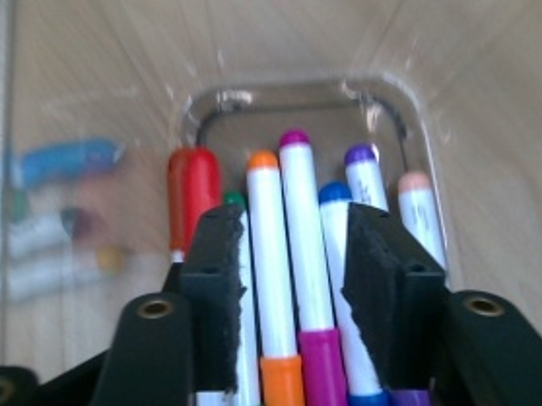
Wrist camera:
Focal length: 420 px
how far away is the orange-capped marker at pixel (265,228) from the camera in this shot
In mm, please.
177 mm
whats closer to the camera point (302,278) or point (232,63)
point (302,278)
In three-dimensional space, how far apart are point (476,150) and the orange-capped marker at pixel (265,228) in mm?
119 mm
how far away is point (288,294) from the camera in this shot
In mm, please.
175 mm
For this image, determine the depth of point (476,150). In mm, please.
216 mm
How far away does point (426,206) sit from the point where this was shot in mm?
188 mm
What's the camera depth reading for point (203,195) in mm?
178 mm
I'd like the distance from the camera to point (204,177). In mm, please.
180 mm
